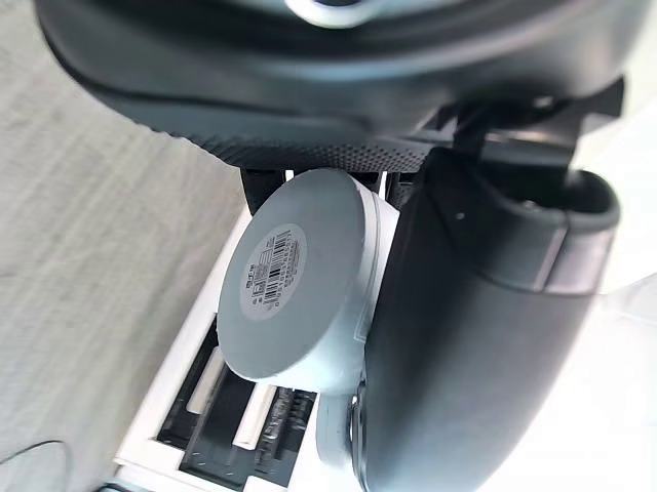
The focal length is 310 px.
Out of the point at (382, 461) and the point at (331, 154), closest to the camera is the point at (382, 461).
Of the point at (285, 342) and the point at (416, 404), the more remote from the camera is the point at (285, 342).
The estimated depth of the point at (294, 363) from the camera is seven centimetres.
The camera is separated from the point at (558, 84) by four centimetres.
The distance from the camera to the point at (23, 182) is sixty-eight centimetres.
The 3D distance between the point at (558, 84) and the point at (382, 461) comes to seven centimetres.
